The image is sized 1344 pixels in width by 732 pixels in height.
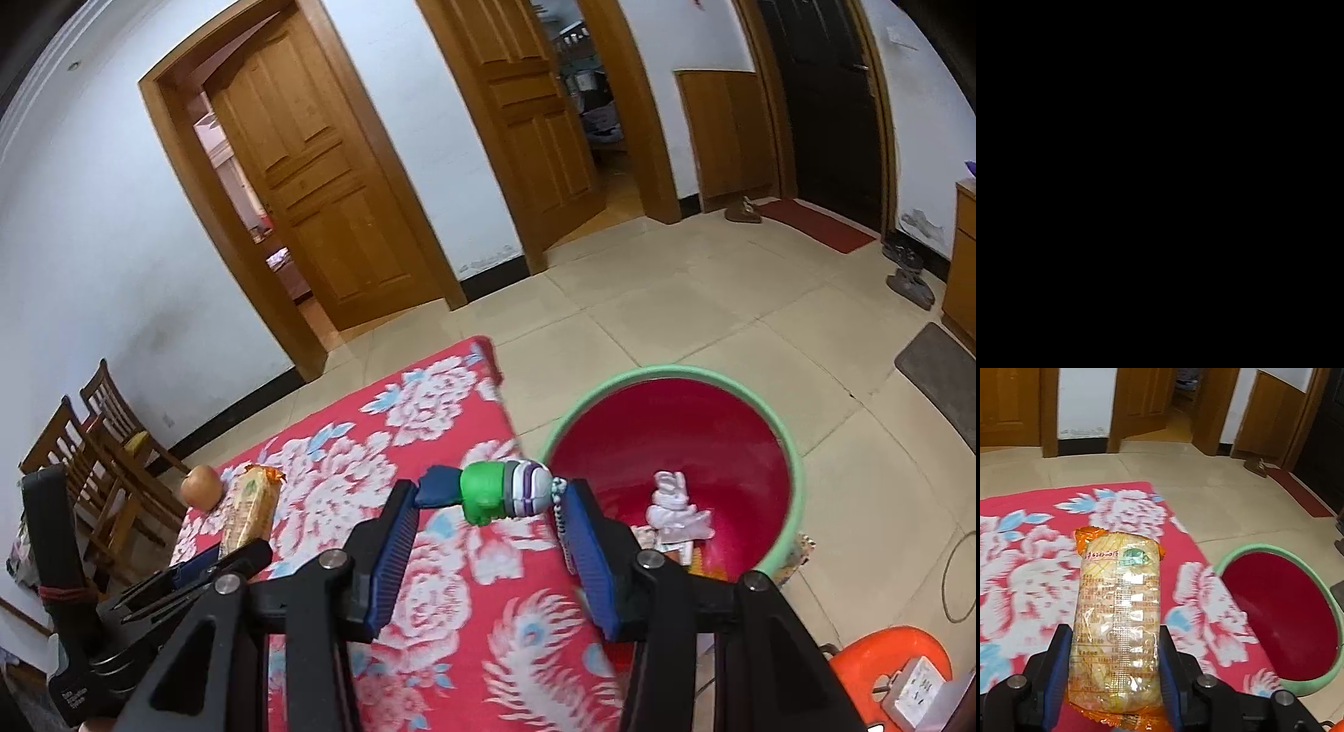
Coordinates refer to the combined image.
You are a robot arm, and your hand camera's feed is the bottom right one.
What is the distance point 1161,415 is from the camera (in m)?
2.296

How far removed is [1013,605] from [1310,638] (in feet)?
1.512

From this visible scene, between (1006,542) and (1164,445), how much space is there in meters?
2.043

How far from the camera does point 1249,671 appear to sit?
234 millimetres

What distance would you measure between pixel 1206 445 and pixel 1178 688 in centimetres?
233.2

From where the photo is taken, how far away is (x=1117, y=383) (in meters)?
1.423

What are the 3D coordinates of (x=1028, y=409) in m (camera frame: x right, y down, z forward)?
(-0.869, -0.999, 1.450)

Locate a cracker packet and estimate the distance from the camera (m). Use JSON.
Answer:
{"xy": [1117, 620], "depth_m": 0.107}

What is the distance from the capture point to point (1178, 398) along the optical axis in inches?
126.59

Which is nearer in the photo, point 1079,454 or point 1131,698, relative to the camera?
point 1131,698

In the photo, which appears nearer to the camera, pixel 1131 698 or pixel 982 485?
pixel 1131 698

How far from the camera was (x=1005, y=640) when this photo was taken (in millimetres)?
193

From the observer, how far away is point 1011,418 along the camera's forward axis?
1.472 metres

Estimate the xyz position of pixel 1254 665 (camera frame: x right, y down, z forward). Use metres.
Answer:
(0.099, 0.115, 0.239)

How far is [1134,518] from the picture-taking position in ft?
1.192

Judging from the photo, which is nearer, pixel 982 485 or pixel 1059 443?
pixel 982 485

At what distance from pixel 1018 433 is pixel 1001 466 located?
348 mm

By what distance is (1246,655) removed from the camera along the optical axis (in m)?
0.247
